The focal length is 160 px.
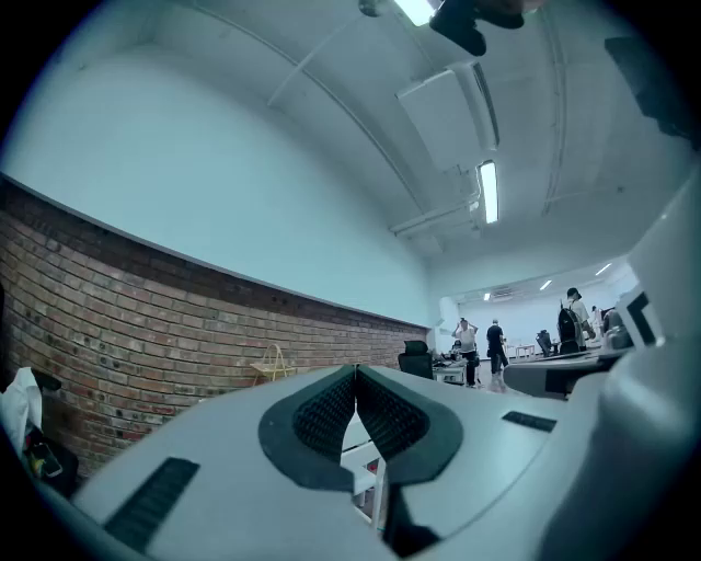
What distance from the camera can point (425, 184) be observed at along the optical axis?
219.1cm

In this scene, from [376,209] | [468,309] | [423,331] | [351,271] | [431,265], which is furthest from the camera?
[468,309]

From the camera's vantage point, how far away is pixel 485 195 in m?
1.72

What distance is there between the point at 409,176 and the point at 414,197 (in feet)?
1.03

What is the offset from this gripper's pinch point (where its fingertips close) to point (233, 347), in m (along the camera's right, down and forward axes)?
(-0.672, 0.303, 0.667)

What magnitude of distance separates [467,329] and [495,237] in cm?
221.7

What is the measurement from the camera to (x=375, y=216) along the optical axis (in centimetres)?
215.7

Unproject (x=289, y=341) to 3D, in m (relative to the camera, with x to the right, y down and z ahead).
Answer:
(-0.429, 0.389, 1.054)

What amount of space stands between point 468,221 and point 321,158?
97.37 inches

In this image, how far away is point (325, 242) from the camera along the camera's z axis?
4.371ft

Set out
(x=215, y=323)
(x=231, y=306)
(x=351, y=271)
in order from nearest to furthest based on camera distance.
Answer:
(x=215, y=323) < (x=231, y=306) < (x=351, y=271)

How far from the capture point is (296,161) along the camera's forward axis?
122.4 centimetres

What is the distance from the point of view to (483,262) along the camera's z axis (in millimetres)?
2932

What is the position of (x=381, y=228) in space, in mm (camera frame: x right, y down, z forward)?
(403, -781, 2243)

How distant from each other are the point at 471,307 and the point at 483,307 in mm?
456

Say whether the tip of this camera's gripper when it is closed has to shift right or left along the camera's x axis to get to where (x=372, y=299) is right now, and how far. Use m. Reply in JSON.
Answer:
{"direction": "right", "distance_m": 0.199}

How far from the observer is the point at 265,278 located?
0.89 metres

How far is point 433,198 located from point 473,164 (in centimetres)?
114.3

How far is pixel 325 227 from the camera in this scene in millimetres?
1370

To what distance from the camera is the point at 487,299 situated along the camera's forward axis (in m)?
5.21

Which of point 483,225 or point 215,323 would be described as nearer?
point 215,323

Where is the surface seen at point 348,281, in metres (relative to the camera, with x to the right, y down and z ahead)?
(-0.037, -0.026, 1.466)

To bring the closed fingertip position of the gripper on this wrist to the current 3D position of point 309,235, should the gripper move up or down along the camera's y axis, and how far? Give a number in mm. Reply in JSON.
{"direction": "up", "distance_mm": 426}

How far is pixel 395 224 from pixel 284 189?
193.2cm

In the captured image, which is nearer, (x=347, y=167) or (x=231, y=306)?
(x=231, y=306)

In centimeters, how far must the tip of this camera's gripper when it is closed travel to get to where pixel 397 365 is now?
232.7

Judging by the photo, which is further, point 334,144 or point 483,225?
point 483,225
